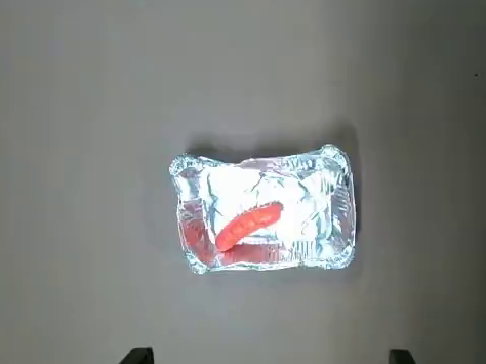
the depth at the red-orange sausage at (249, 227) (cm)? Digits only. 53.2
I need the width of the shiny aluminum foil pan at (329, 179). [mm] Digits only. 146
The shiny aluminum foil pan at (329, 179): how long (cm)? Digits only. 22.9
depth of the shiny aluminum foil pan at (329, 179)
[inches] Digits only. 20.2
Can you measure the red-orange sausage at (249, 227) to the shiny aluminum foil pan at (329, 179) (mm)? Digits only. 123
